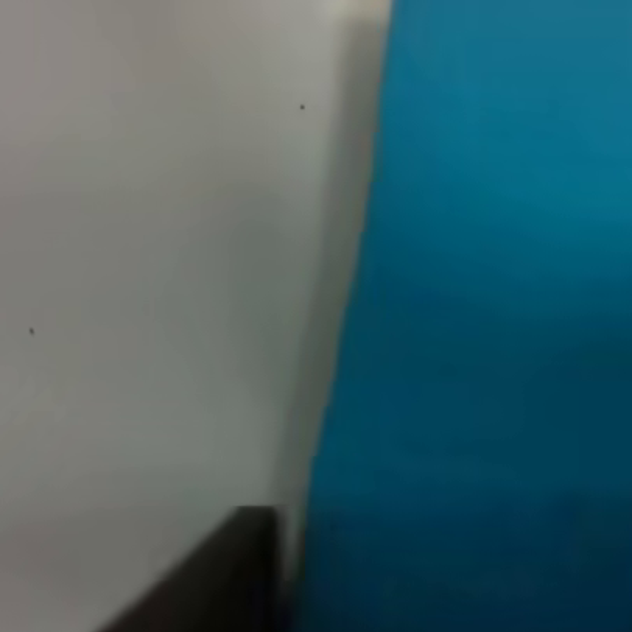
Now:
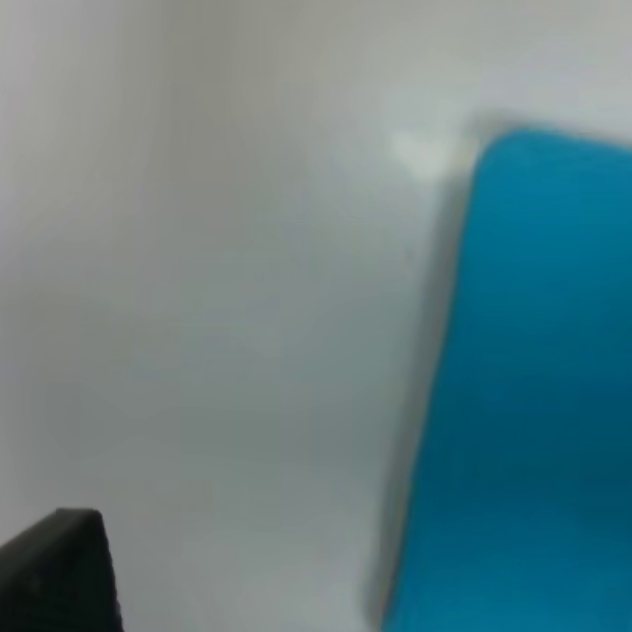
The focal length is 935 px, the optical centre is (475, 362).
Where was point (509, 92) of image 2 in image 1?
out of view
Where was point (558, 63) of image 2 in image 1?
out of view
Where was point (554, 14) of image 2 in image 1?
out of view
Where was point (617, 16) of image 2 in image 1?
out of view
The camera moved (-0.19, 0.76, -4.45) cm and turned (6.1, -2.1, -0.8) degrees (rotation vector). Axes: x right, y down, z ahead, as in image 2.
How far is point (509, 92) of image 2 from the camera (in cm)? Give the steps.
Match in image 1: out of view, so can't triangulate
Depth by eye ≈ 18.5 cm
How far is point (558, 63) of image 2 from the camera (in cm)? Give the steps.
Match in image 1: out of view, so can't triangulate
Depth by eye ≈ 18.3 cm
